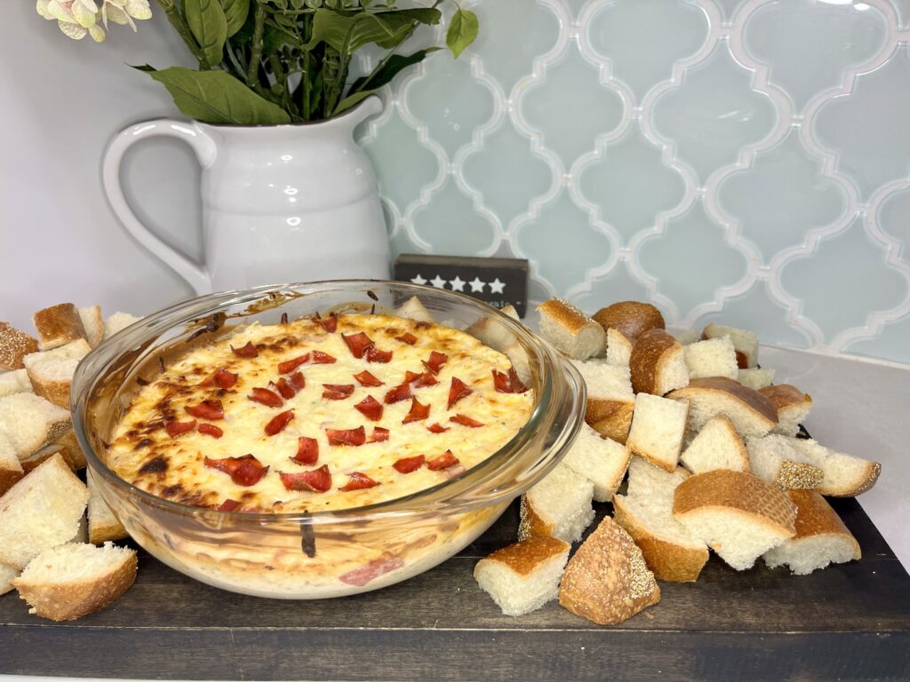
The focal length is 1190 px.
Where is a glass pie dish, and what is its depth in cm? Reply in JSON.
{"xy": [338, 531], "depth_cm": 50.4}
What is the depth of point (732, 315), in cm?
79.5
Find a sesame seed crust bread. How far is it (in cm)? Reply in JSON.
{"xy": [608, 577], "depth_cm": 53.8}
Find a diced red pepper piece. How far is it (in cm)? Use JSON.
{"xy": [239, 468], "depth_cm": 56.2}
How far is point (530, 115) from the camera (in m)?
0.773
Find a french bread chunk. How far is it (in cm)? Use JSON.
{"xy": [658, 523], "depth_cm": 56.6}
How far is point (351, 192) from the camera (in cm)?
75.4
